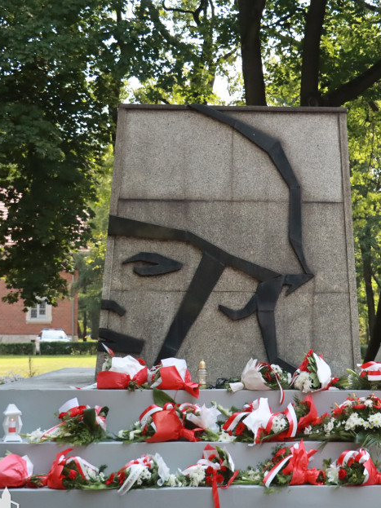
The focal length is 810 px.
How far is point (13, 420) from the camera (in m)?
7.238
